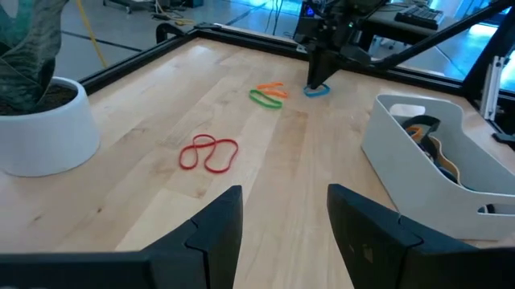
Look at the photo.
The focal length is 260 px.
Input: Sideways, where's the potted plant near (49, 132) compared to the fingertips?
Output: That's 217 mm to the left.
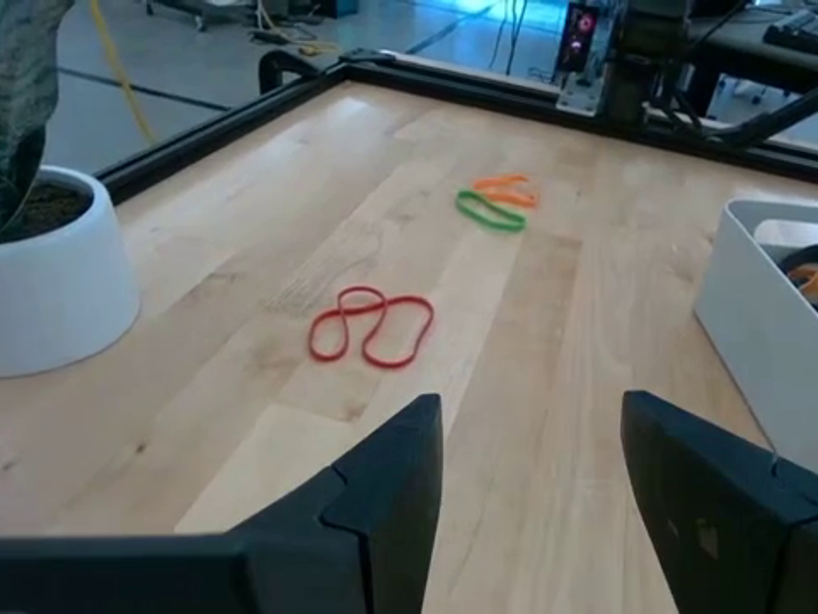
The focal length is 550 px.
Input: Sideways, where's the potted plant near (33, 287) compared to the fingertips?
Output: That's 218 mm to the left.
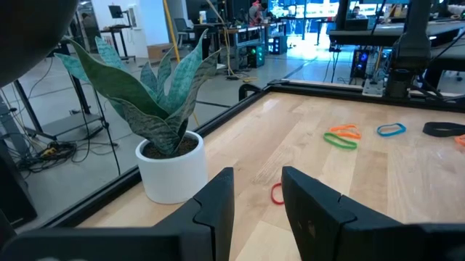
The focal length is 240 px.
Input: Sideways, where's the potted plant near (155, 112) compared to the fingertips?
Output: That's 105 mm to the left.
